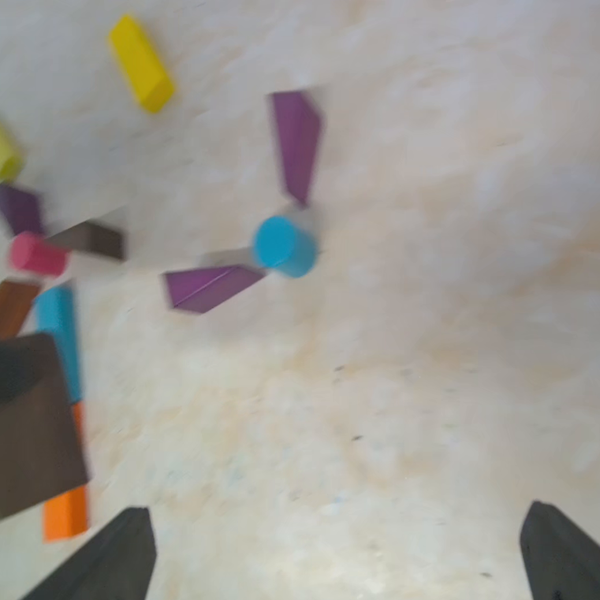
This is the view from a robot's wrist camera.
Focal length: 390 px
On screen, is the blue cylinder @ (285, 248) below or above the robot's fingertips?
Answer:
Above
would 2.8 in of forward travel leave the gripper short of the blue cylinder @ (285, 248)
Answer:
Yes
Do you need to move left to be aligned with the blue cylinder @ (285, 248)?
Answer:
Yes
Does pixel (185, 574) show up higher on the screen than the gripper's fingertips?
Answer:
No
